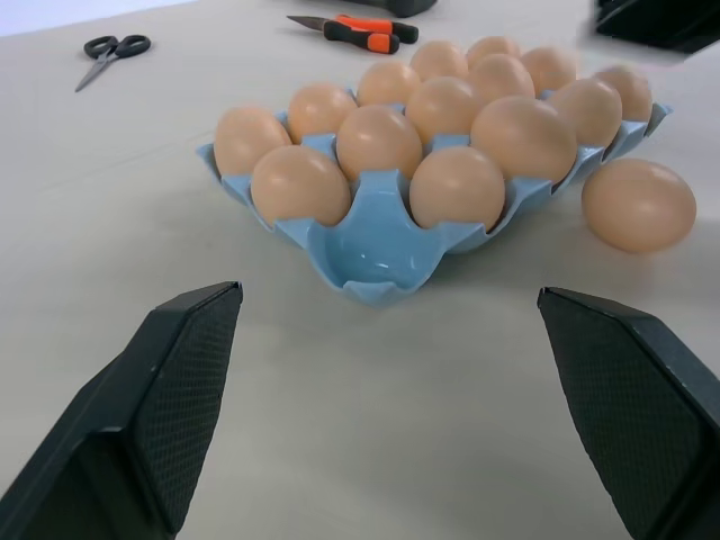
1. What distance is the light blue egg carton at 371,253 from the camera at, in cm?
Somewhere near 19.3 cm.
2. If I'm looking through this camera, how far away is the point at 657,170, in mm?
197 mm from the camera.
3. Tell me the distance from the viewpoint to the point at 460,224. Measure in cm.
It's 18.2 cm away.
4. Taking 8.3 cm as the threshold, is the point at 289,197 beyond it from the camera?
Yes
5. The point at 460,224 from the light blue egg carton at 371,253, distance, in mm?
Roughly 39 mm.
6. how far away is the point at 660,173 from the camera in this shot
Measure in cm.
19.6 cm from the camera.
